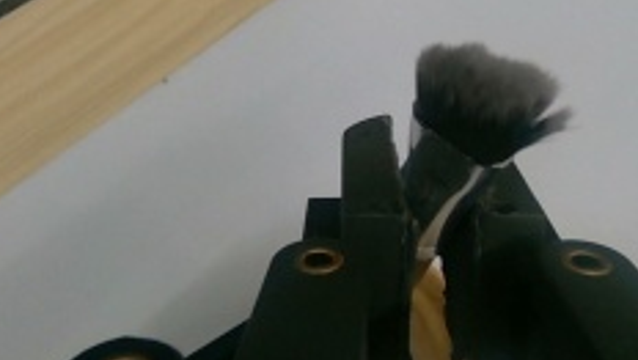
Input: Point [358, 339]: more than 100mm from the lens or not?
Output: no
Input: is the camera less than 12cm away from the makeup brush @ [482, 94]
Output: yes
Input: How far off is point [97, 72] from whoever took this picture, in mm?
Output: 324mm
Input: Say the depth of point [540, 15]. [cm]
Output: 33.7cm
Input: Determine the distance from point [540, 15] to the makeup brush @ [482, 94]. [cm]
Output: 29.3cm
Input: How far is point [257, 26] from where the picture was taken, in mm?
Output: 317mm
